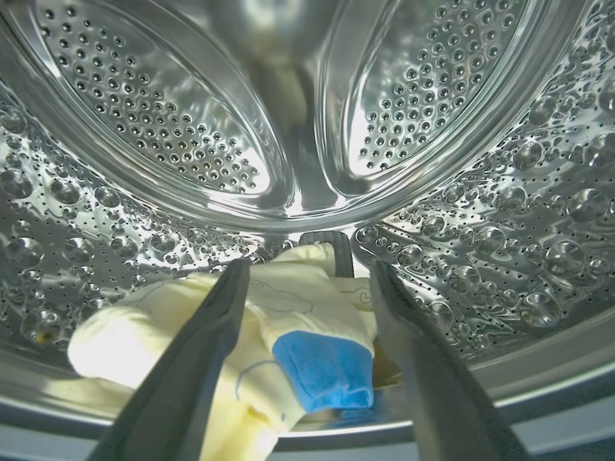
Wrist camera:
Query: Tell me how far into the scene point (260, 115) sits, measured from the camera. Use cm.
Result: It's 33.6 centimeters away.
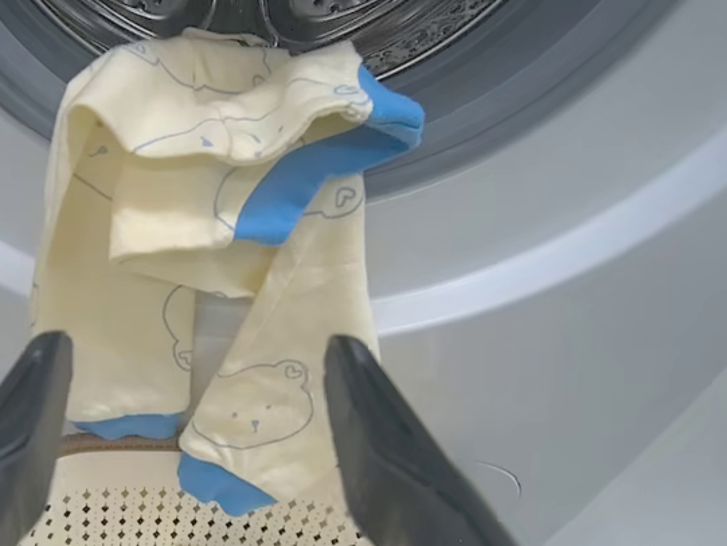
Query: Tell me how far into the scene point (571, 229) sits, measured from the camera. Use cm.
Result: It's 35.6 centimeters away.
